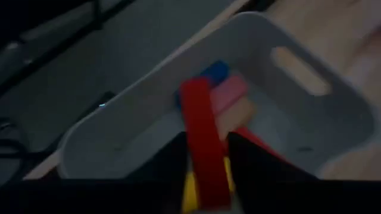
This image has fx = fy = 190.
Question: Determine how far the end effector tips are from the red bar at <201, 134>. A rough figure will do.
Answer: 0.02 m.

